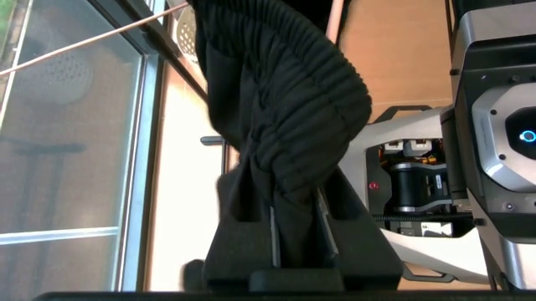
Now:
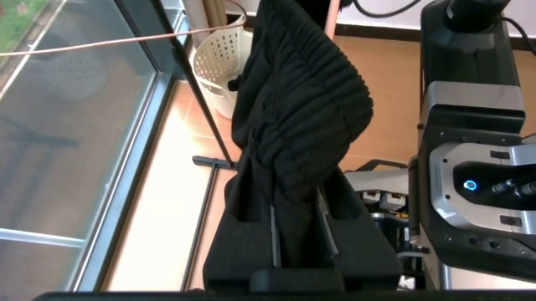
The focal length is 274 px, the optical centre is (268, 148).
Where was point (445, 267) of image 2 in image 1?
[510, 243]
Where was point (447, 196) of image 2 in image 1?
[502, 156]
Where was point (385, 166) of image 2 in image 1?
[406, 112]
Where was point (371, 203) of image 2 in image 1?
[394, 153]
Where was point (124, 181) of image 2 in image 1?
[138, 177]
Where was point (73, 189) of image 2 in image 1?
[90, 196]
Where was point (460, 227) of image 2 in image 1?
[520, 189]
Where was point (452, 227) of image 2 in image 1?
[511, 192]
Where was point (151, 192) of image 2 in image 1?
[167, 182]
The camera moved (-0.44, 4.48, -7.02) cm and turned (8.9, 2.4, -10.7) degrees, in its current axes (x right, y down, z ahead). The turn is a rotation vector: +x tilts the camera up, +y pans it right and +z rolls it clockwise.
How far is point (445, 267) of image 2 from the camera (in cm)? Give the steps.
Match in image 1: (510, 243)
Lens distortion: small
Without the rotation = (510, 243) rotated by (-8.9, -2.4, 10.7) degrees = (482, 335)
Parallax in y = 335 - 267 = 68 px
Pixels from centre = 335 - 148 = 187 px
Depth = (focal length * move down - pixels from centre * move ahead) / parallax = (274 * 4.48 - 187 * (-7.02)) / 68 = (1227.52 - (-1312.74)) / 68 = 2540.26 / 68 = 37.4 cm
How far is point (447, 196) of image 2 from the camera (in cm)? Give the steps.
Match in image 1: (502, 156)
Lens distortion: small
Without the rotation = (502, 156) rotated by (-8.9, -2.4, 10.7) degrees = (480, 240)
Parallax in y = 240 - 196 = 44 px
Pixels from centre = 240 - 148 = 92 px
Depth = (focal length * move down - pixels from centre * move ahead) / parallax = (274 * 4.48 - 92 * (-7.02)) / 44 = (1227.52 - (-645.84)) / 44 = 1873.36 / 44 = 42.6 cm
